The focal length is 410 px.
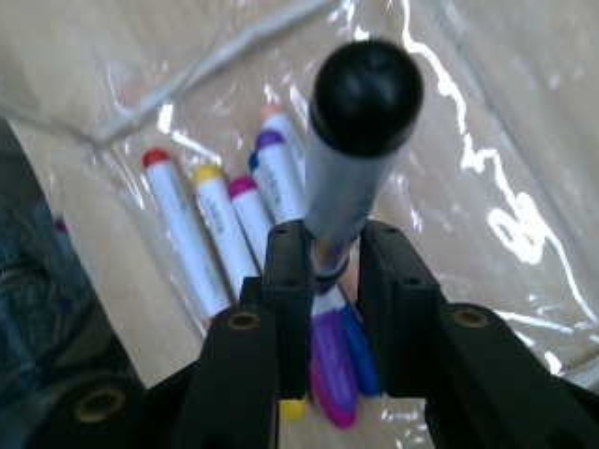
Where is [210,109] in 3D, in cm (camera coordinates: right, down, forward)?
(-4.8, -6.2, 21.9)

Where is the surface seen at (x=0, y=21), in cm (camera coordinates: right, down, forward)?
(-16.7, -11.4, 22.4)

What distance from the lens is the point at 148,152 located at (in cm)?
20.9

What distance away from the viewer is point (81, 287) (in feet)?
0.869

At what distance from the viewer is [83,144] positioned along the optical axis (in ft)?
0.722

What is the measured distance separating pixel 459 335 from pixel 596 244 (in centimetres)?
19.6

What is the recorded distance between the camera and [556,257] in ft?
0.696

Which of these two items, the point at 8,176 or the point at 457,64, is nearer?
the point at 457,64

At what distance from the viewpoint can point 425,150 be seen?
0.216 metres

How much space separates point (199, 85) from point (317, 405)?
0.182 meters

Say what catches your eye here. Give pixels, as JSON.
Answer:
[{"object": "black-capped marker", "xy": [350, 178]}]

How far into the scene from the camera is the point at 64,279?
0.857 feet

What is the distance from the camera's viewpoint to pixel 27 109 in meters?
0.222

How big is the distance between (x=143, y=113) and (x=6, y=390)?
172 mm

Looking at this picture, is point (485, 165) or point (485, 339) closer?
point (485, 339)

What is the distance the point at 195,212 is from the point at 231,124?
51 mm

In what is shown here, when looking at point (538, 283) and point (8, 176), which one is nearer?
point (538, 283)

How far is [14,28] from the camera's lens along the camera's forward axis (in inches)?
8.82
